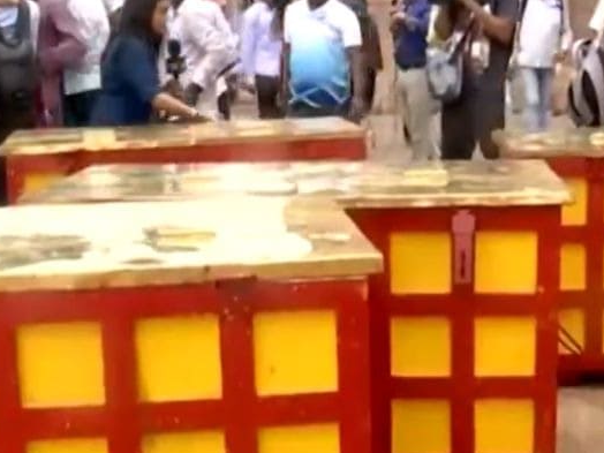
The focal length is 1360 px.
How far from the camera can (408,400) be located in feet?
11.2

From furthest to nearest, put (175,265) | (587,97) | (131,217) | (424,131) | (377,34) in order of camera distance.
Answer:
(377,34)
(424,131)
(587,97)
(131,217)
(175,265)

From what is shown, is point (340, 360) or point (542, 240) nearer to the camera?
point (340, 360)

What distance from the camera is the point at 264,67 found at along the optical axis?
8016 mm

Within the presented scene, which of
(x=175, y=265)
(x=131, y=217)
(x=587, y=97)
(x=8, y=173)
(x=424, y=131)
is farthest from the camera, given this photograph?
(x=424, y=131)

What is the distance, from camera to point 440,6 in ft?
22.2

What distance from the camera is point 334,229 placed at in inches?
106

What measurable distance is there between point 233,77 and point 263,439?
5842 millimetres

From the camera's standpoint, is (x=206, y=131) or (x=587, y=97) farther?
(x=587, y=97)

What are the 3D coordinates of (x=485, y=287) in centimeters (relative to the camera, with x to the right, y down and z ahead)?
(44, 15, 333)

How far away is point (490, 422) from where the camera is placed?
341cm

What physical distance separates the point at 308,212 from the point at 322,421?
60cm

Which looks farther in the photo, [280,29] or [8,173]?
[280,29]

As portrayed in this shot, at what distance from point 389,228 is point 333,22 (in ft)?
12.8

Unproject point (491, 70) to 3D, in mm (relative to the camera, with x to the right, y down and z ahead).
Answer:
(918, -755, 6733)

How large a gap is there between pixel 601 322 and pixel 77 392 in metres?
2.37

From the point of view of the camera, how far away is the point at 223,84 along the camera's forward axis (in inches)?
309

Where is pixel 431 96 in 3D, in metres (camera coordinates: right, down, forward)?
(0.66, -0.66, 7.00)

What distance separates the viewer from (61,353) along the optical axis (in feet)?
7.80

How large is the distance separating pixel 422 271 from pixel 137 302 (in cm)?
112

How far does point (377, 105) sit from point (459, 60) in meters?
3.76

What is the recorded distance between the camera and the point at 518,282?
3.33 meters

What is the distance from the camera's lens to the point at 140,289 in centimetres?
236
